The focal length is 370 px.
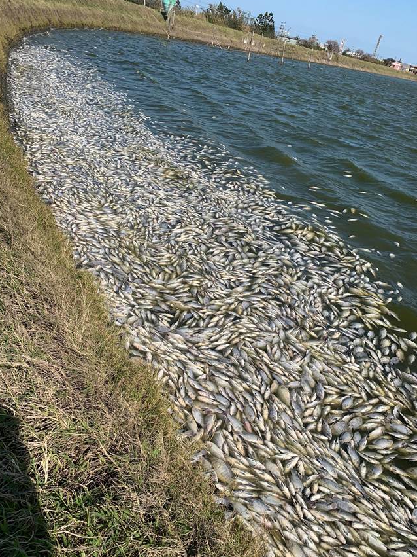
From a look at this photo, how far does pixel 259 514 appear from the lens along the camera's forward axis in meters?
4.68

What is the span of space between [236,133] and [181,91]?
10450mm

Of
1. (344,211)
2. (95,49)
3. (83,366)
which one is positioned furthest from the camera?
(95,49)

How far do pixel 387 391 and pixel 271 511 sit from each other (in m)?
3.40

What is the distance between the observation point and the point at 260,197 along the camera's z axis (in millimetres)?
13260

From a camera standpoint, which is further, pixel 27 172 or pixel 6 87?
pixel 6 87

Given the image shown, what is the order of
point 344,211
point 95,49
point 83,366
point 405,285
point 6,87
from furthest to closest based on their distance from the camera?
1. point 95,49
2. point 6,87
3. point 344,211
4. point 405,285
5. point 83,366

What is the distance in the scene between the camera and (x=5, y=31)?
27.0 m

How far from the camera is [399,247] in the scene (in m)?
12.3

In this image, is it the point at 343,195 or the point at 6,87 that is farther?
the point at 6,87

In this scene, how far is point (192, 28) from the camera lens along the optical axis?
62597 mm

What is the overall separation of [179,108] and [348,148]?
34.4 ft

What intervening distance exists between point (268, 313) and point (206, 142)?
40.6ft

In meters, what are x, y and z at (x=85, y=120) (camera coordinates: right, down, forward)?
(-5.77, -7.41, 17.33)

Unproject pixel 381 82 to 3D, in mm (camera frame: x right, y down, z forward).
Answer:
(32954, -37385, 70726)

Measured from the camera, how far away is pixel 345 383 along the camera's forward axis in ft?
22.5

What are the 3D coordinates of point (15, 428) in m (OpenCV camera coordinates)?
(-2.22, 1.72, 4.27)

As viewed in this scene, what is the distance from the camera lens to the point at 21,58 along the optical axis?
24.4m

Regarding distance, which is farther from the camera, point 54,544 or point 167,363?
point 167,363

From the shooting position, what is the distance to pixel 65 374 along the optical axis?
5.04 metres

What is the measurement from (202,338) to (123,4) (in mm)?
63982

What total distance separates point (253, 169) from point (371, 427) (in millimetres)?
11883

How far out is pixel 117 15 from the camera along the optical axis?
51974 millimetres
